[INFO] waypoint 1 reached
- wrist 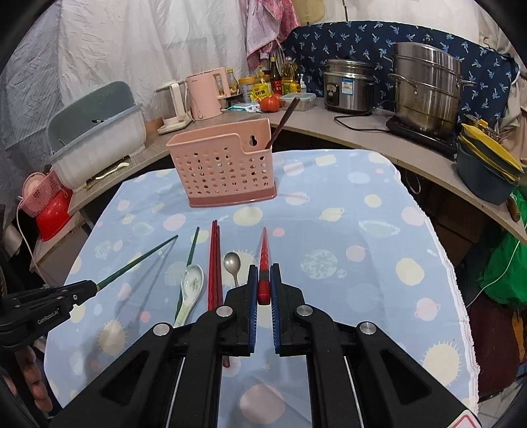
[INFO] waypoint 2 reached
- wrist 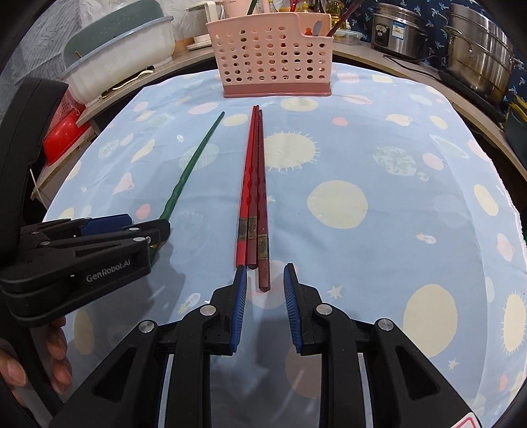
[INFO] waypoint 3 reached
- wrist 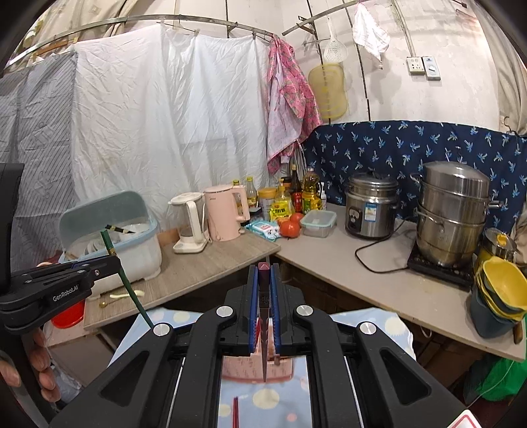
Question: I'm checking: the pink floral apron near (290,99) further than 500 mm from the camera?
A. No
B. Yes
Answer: B

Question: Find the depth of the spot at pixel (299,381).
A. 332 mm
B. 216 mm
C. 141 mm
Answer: A

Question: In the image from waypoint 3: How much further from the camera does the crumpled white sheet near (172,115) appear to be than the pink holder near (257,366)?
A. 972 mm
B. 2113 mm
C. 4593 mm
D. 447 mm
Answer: D

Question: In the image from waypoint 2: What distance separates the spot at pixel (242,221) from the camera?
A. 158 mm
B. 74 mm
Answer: A

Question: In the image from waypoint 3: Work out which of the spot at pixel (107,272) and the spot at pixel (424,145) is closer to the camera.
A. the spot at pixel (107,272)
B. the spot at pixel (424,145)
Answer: A

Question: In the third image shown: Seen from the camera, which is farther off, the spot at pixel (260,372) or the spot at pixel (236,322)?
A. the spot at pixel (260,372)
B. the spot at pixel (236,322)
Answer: A

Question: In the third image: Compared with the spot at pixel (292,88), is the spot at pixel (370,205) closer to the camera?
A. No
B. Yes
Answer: B

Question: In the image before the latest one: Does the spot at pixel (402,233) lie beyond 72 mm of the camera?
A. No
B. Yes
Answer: B

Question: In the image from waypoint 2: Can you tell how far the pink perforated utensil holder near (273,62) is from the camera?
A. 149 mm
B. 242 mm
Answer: B

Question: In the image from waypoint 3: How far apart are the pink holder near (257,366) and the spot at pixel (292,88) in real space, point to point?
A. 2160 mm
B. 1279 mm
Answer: B

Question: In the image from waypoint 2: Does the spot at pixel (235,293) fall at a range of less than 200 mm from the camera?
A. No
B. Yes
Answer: B

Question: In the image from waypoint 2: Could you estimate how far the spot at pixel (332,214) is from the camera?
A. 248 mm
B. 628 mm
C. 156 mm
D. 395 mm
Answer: C

